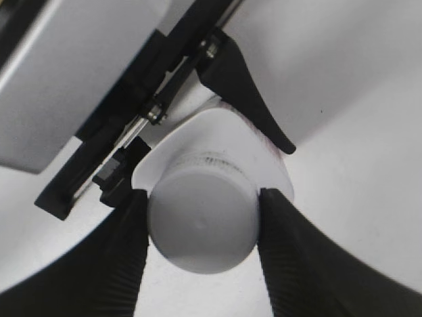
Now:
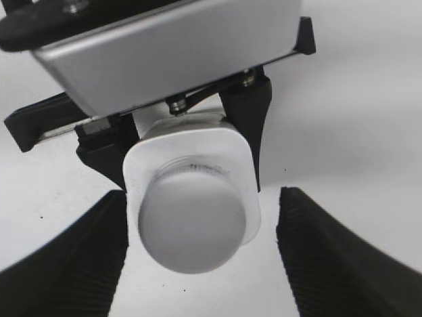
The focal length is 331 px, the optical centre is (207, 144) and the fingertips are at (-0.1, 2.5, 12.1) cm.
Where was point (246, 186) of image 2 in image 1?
[253, 157]
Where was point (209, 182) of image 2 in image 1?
[197, 175]
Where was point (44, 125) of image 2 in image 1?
[68, 189]
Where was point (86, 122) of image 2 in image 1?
[100, 170]
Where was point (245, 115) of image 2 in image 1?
[229, 84]
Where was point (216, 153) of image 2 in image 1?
[202, 140]
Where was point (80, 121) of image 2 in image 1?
[95, 171]
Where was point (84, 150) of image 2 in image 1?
[105, 194]
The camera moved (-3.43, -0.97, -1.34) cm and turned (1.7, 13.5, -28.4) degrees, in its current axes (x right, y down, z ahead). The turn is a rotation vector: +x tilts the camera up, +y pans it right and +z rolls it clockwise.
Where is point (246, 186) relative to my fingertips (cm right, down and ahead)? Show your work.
Same point in image 1: (253, 157)
Lens distortion: small
Corrected for the turn = (253, 157) rotated by (-1.7, -13.5, 28.4) degrees = (164, 168)
Shift in x = 164 - 246 = -82 px
Pixels from centre = 164 - 207 = -43 px
Depth = (focal length · move right - pixels from centre · move ahead) / shift = (331 · (-3.43) - (-43) · (-1.34)) / (-82) = (-1135.33 - 57.62) / (-82) = -1192.95 / (-82) = 14.5 cm
Right of the camera = (x - centre x) · depth / focal length = (246 - 207) · 14.5 / 331 = 1.7 cm
Down from the camera = (y - centre y) · depth / focal length = (186 - 144) · 14.5 / 331 = 1.8 cm
From the fingertips = (right, down, depth) - fingertips = (1.7, 1.8, 14.5) - (-0.1, 2.5, 12.1) = (1.8, -0.7, 2.4) cm
Between the fingers? no
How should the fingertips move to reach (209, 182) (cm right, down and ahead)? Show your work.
Same point in image 1: (197, 175)
Lens distortion: small
Corrected for the turn = (197, 175) rotated by (-1.7, -13.5, 28.4) degrees = (103, 158)
Shift in x = 103 - 209 = -106 px
Pixels from centre = 103 - 207 = -104 px
Depth = (focal length · move right - pixels from centre · move ahead) / shift = (331 · (-3.43) - (-104) · (-1.34)) / (-106) = (-1135.33 - 139.36) / (-106) = -1274.69 / (-106) = 12.0 cm
Right of the camera = (x - centre x) · depth / focal length = (209 - 207) · 12.0 / 331 = 0.1 cm
Down from the camera = (y - centre y) · depth / focal length = (182 - 144) · 12.0 / 331 = 1.4 cm
From the fingertips = (right, down, depth) - fingertips = (0.1, 1.4, 12.0) - (-0.1, 2.5, 12.1) = (0.2, -1.1, -0.1) cm
Between the fingers? maybe
